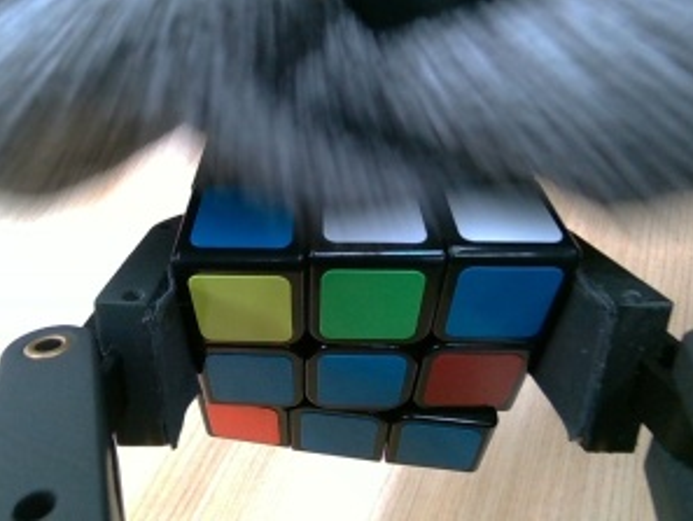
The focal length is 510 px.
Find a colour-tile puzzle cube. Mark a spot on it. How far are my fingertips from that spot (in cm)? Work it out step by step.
Where the fingertips would meet: pixel (348, 249), depth ≈ 11.2 cm
Colour-tile puzzle cube: pixel (367, 316), depth ≈ 8.2 cm
Forward = object depth - fingertip depth = 8.2 - 11.2 = -3.0 cm
Right of the fingertips ≈ 0.1 cm
Down from the fingertips ≈ 1.0 cm
Total distance = √(forward² + right² + down²) = √((-3.0)² + 0.1² + 1.0²) = 3.2 cm
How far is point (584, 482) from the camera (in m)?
0.162
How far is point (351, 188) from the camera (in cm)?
7.8
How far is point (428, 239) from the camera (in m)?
0.078
